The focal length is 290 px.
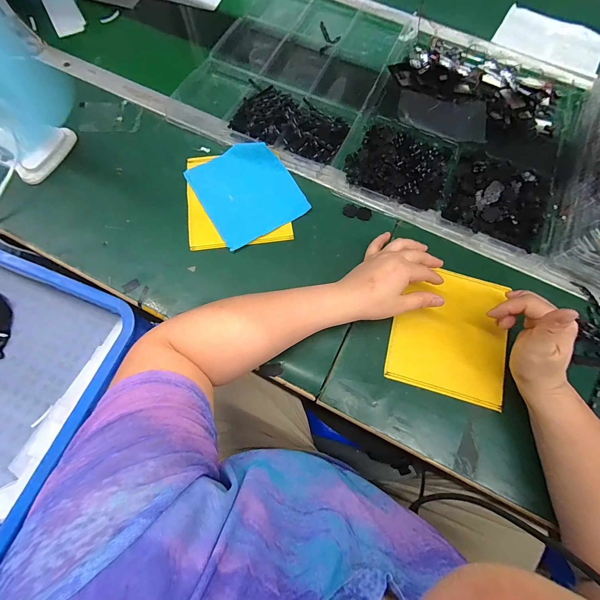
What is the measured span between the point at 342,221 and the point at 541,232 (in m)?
0.30

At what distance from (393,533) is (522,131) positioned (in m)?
0.65

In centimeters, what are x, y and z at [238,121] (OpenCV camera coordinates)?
(-10.3, -29.6, 48.3)

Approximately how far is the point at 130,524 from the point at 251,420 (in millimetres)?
373

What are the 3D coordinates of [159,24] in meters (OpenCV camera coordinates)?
(-0.397, -0.782, 0.825)

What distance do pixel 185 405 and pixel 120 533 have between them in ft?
0.38

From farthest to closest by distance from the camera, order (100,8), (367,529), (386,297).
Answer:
(100,8)
(386,297)
(367,529)

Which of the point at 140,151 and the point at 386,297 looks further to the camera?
the point at 140,151

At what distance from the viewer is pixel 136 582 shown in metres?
0.12

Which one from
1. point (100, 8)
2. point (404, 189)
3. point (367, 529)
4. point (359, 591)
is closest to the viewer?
point (359, 591)

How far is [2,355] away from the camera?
0.57 metres

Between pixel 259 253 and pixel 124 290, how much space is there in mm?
192

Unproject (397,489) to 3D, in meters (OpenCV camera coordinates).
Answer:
(0.190, 0.370, 0.569)

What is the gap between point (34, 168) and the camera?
0.45 metres

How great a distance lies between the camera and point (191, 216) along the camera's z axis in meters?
0.45

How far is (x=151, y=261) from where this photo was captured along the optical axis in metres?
0.42

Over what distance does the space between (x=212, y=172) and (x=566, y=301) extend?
1.853ft

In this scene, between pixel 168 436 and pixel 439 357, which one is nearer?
pixel 168 436

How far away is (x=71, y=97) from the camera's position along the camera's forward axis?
0.51m

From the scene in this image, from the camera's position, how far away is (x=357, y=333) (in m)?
0.39

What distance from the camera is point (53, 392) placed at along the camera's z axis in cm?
55.1

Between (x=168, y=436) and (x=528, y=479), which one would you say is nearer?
(x=168, y=436)

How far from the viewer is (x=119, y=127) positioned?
49.8 centimetres
